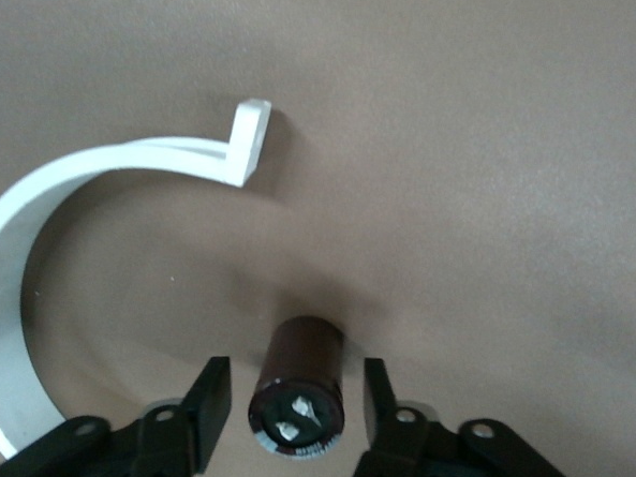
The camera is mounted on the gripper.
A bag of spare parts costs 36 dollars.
(1) How far is the spot at pixel (x=559, y=421) from where the picture was taken? No need to be exact.
Solution: 7 in.
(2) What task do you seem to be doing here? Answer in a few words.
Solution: Picking up a dark cylinder
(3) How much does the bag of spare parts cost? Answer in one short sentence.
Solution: The bag of spare parts costs 36 dollars.
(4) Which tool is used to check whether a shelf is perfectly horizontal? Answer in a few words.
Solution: A spirit level
(5) If I drew a straight line from the spot at pixel (x=85, y=181) to the capacitor seen at (x=299, y=387), how long would it be? No need to be exact.
Solution: 4 in.
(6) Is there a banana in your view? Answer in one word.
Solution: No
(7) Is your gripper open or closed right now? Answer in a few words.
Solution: It is open
